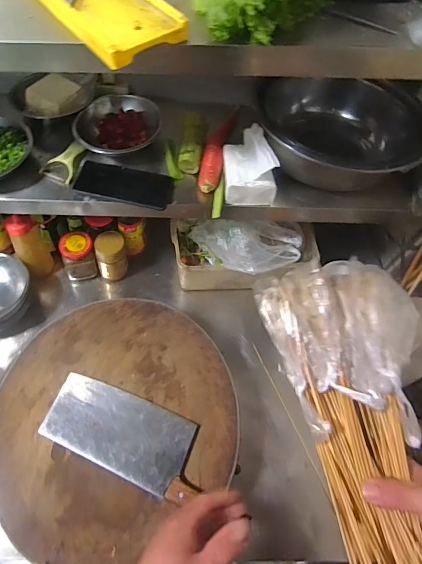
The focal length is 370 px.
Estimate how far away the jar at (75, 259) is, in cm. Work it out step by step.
Edge pixels: (73, 231), (82, 281)
True size ≈ 11.4 cm
Size in the image = √((82 − 73)² + (281 − 231)²) = 51 px
Depth = focal length × true size / size in the image = 370 × 11.4 / 51 = 82.7 cm
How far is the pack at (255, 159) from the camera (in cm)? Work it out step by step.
Edge pixels: (253, 124), (253, 206)
True size ≈ 14.2 cm
Size in the image = 206 − 124 = 82 px
Depth = focal length × true size / size in the image = 370 × 14.2 / 82 = 64.1 cm
